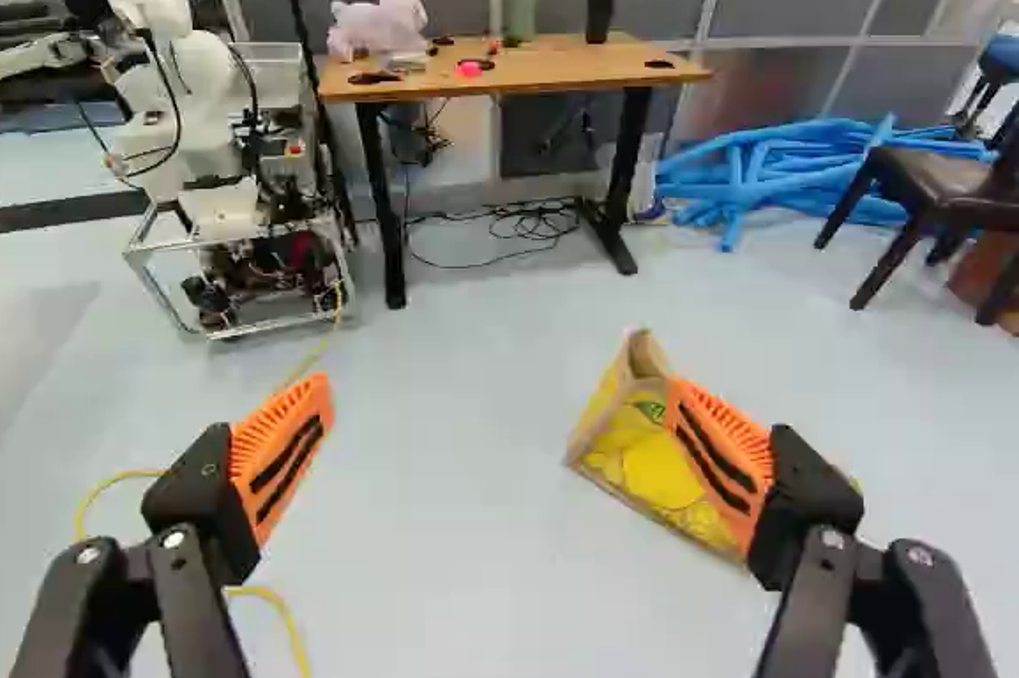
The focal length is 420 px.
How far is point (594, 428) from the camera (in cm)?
94.3
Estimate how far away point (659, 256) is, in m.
1.703
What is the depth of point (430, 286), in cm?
155.4
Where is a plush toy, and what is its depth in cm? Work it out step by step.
Location: (389, 25)
Endpoints: (330, 27), (427, 16)
Size in the image = sqrt((427 - 330)^2 + (27 - 16)^2) = 98 px
Real size: about 28.0 cm
Depth = focal length * real size / size in the image = 420 * 28.0 / 98 = 120.0 cm
